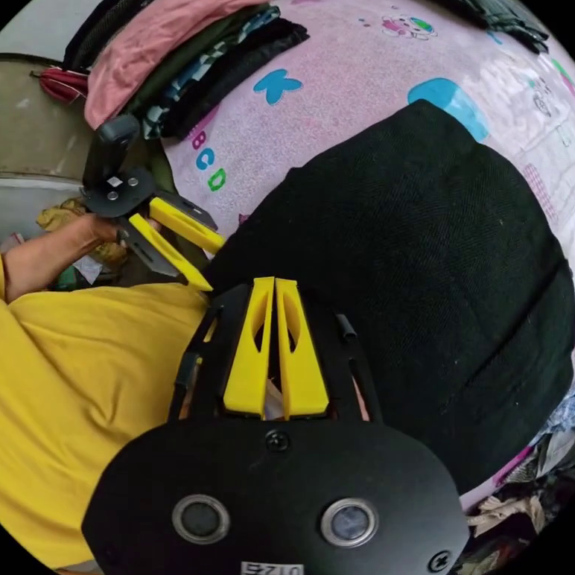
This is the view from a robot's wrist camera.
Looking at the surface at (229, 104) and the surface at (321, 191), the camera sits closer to the surface at (321, 191).
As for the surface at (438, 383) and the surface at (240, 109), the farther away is the surface at (240, 109).
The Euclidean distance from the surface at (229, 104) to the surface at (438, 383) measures 31.1 inches.
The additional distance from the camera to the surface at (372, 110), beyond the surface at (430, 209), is 3.7 inches.
